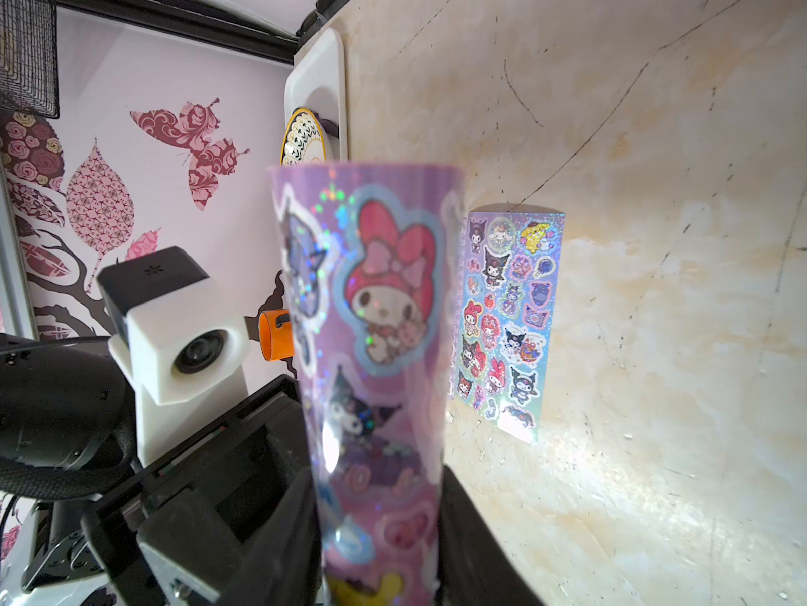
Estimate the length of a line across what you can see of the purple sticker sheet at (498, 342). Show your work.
Physical span ≈ 17.0 cm
Edges: (489, 420), (514, 212)
Apparent span = sqrt((514 - 489)^2 + (420 - 212)^2) = 209 px
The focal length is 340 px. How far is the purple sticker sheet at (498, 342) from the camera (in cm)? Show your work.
Distance from the camera = focal length * physical span / apparent span = 340 * 17.0 / 209 = 27.7 cm
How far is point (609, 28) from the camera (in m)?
0.203
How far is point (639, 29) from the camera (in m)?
0.190
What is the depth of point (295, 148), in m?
0.582
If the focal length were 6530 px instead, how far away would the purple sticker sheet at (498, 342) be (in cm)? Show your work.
Distance from the camera = focal length * physical span / apparent span = 6530 * 17.0 / 209 = 531.1 cm
